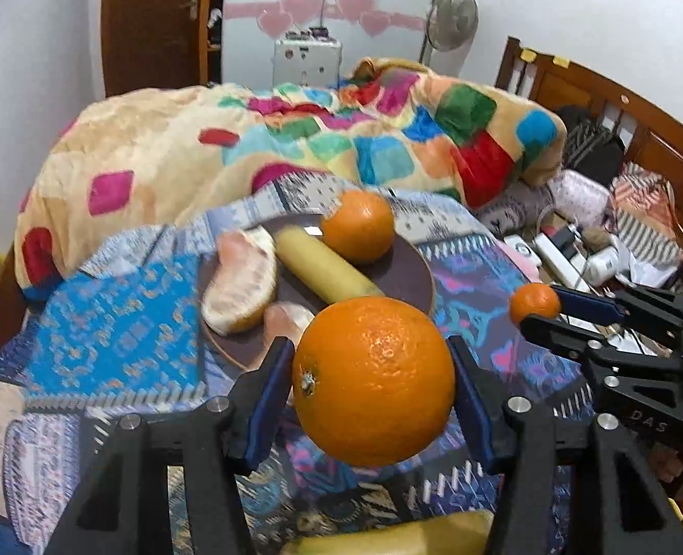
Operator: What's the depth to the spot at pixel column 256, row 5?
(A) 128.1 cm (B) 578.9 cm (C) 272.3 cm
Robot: A
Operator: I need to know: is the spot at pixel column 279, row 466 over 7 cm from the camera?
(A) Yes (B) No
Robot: A
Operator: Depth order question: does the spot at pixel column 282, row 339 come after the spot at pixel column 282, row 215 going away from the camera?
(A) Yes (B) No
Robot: B
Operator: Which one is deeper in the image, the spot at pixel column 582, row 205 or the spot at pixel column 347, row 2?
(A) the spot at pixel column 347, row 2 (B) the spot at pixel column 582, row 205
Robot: A
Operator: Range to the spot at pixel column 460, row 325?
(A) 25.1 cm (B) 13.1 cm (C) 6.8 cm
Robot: A
